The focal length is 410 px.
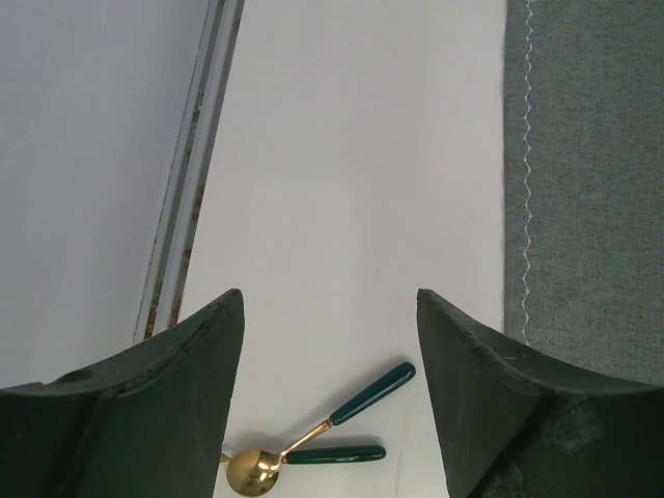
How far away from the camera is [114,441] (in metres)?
0.062

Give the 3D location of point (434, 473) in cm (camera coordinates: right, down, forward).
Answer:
(8.4, 19.0, 33.9)

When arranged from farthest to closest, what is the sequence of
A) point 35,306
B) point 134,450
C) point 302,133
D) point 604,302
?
1. point 302,133
2. point 604,302
3. point 35,306
4. point 134,450

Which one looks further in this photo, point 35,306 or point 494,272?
point 494,272

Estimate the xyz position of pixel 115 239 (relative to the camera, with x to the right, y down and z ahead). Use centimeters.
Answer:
(-21.1, -1.0, 38.5)

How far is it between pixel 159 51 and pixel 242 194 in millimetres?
173

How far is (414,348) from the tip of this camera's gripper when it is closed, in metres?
0.232

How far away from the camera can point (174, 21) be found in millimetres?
428

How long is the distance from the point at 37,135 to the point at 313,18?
0.956 feet

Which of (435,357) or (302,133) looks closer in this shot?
(435,357)

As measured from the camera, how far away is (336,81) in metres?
0.414

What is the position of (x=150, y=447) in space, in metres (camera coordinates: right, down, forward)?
(-0.034, 0.037, 0.074)

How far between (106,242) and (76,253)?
0.037m

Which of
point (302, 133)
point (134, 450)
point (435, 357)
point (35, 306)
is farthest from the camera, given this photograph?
point (302, 133)

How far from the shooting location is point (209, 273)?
0.393m

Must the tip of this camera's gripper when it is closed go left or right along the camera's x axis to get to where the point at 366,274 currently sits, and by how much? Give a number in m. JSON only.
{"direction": "right", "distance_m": 0.032}

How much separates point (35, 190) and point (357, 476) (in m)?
0.342

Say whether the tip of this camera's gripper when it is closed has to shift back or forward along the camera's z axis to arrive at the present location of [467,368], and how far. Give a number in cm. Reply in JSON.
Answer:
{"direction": "back", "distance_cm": 5.6}

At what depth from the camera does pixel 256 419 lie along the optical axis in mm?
363

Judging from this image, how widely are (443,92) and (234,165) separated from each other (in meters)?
0.221

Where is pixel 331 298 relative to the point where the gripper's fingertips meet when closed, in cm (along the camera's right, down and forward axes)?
(-0.1, 2.6, 22.6)

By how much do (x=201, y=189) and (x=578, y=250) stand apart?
14.46 inches

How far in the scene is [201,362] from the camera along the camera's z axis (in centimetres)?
10.1

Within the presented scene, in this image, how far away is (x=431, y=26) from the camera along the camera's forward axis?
41.4cm

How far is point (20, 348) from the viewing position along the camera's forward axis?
0.297 meters

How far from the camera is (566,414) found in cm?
5.4

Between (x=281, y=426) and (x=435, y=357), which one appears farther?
(x=281, y=426)
